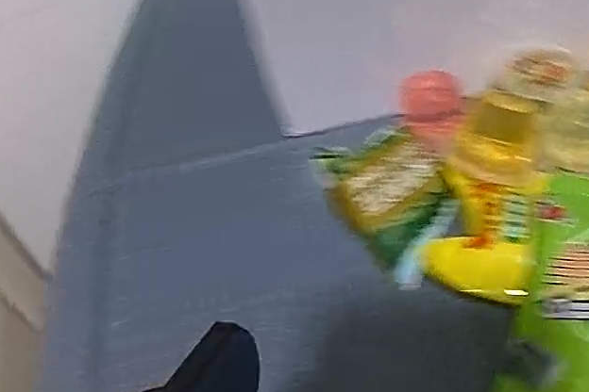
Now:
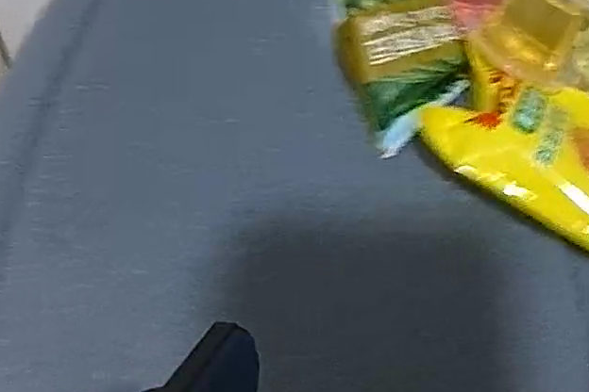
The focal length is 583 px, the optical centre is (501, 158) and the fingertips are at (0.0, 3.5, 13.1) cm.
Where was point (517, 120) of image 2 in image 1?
[508, 235]
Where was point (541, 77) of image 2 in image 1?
[517, 173]
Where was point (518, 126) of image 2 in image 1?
[511, 239]
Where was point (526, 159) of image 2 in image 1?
[524, 264]
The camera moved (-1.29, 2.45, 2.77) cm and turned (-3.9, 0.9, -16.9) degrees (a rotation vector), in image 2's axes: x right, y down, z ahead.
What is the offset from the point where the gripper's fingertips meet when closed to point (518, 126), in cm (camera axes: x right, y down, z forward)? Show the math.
Same point in image 1: (511, 239)
Lens distortion: small
With the camera's turn undone = (511, 239) rotated by (3.9, -0.9, 16.9) degrees = (484, 198)
Disparity in y = 198 − 126 = 72 px
Pixels from centre = 198 − 158 = 40 px
Depth = (focal length × move down − pixels from centre × move ahead) ÷ disparity = (583 × 2.45 − 40 × 2.77) ÷ 72 = (1428.35 − 110.8) ÷ 72 = 1317.55 ÷ 72 = 18.3 cm
Right of the camera = (x − centre x) × depth ÷ focal length = (518 − 501) × 18.3 ÷ 583 = 0.5 cm
Down from the camera = (y − centre y) × depth ÷ focal length = (126 − 158) × 18.3 ÷ 583 = -1.0 cm
From the fingertips = (right, down, depth) − fingertips = (0.5, -1.0, 18.3) − (0.0, 3.5, 13.1) = (0.5, -4.5, 5.2) cm
Between the fingers? no
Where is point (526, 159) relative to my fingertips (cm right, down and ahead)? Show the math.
Same point in image 1: (524, 264)
Lens distortion: small
With the camera's turn undone = (524, 264) rotated by (3.9, -0.9, 16.9) degrees = (489, 225)
Disparity in y = 225 − 159 = 66 px
Pixels from centre = 225 − 158 = 67 px
Depth = (focal length × move down − pixels from centre × move ahead) ÷ disparity = (583 × 2.45 − 67 × 2.77) ÷ 66 = (1428.35 − 185.59) ÷ 66 = 1242.76 ÷ 66 = 18.8 cm
Right of the camera = (x − centre x) × depth ÷ focal length = (526 − 501) × 18.8 ÷ 583 = 0.8 cm
Down from the camera = (y − centre y) × depth ÷ focal length = (159 − 158) × 18.8 ÷ 583 = 0.0 cm
From the fingertips = (right, down, depth) − fingertips = (0.8, 0.0, 18.8) − (0.0, 3.5, 13.1) = (0.8, -3.5, 5.7) cm
Between the fingers? no
